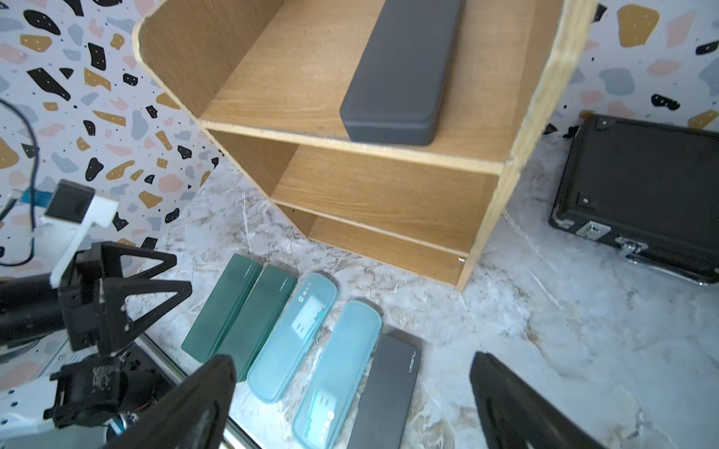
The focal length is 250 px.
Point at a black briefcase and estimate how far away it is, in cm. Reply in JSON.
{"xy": [637, 197], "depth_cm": 37.3}
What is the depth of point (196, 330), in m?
0.500
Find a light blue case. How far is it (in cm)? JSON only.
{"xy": [273, 370], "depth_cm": 44.0}
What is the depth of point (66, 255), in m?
0.242
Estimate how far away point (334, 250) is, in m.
0.533
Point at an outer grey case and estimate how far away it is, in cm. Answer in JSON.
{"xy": [393, 97], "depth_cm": 17.6}
